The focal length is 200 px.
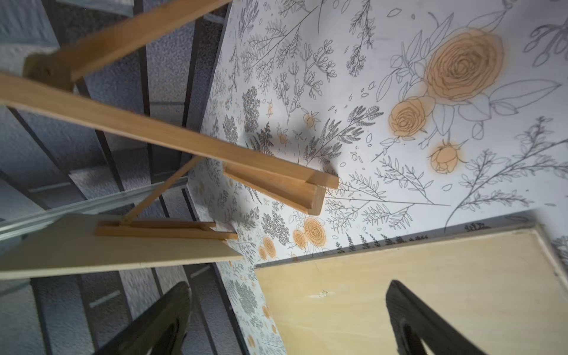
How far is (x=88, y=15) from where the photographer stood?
0.895 feet

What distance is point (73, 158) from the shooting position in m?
0.48

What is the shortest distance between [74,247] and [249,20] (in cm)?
39.5

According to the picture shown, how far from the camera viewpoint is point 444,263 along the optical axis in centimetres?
16.1

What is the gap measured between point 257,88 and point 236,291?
0.58 metres

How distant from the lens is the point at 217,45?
391 millimetres

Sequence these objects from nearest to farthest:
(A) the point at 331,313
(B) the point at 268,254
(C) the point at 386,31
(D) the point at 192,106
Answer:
1. (C) the point at 386,31
2. (A) the point at 331,313
3. (B) the point at 268,254
4. (D) the point at 192,106

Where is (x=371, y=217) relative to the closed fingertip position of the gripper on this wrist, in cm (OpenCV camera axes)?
(8.6, -1.4, 11.0)

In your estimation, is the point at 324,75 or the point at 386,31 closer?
the point at 386,31

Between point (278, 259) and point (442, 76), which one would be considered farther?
point (278, 259)

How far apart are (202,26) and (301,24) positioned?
0.24 meters

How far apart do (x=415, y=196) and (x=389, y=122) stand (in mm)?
63

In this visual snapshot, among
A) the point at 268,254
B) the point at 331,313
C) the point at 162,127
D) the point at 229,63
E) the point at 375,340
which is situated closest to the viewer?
the point at 162,127

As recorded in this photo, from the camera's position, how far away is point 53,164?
473 millimetres

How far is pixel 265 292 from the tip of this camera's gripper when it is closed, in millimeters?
393

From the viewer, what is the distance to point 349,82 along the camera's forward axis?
18.8 cm

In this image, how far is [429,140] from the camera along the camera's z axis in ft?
0.49

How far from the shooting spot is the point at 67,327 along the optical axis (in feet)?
1.81

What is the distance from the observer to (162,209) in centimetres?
78.5

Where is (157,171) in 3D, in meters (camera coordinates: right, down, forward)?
(-0.463, -0.026, 0.708)

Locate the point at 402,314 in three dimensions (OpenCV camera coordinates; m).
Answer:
(0.051, 0.056, 0.087)

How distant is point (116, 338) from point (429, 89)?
0.21m

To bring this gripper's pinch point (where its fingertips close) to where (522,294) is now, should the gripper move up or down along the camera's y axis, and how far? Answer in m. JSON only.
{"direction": "down", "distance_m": 0.020}

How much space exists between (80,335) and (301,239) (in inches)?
28.80

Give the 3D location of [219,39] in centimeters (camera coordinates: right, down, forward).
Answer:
(-13.0, -25.1, 38.2)

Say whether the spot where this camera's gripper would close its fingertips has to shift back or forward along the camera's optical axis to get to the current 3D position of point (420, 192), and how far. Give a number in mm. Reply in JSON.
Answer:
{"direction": "forward", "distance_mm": 69}

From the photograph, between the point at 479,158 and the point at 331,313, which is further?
the point at 331,313
